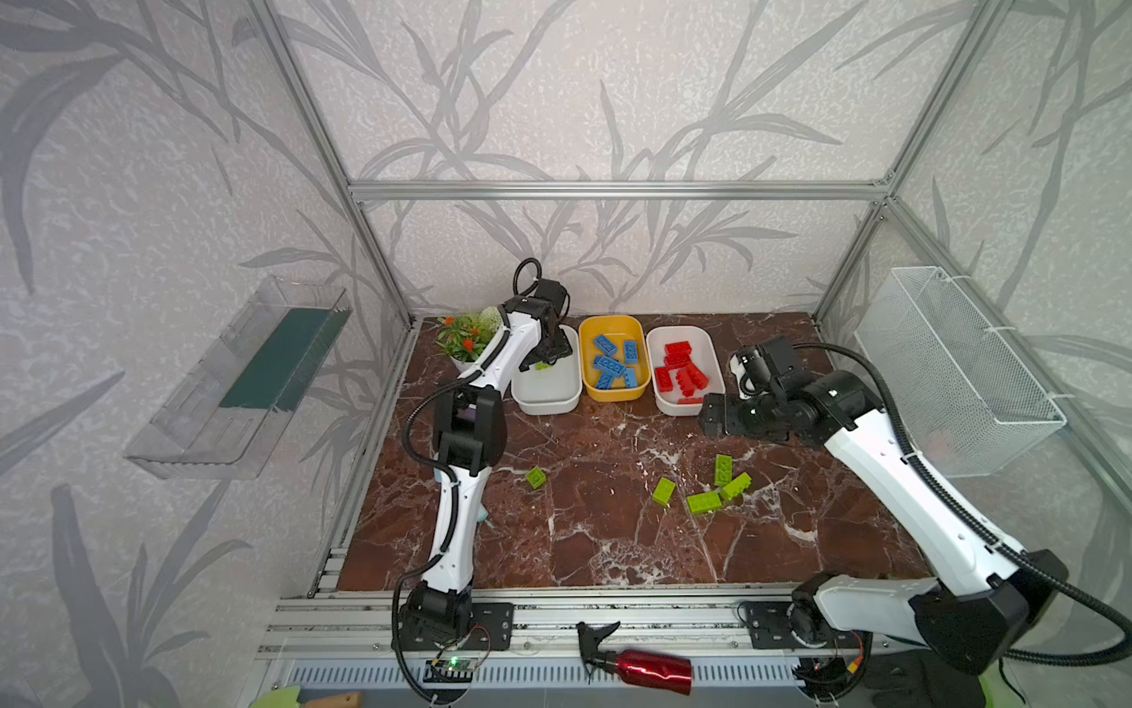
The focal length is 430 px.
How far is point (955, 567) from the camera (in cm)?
40.9
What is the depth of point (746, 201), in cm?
101.6
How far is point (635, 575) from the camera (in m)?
0.809
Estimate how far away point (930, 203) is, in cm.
87.7
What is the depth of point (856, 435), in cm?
46.8
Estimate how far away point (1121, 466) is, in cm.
55.1
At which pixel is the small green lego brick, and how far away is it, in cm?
(665, 489), 90.1 cm
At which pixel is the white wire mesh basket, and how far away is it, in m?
(979, 412), 0.622 m
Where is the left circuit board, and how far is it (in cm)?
(458, 666), 71.3 cm
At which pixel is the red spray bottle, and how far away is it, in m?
(629, 665), 0.680 m
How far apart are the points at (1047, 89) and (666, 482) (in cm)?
88.8
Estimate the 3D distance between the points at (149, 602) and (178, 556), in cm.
5.7
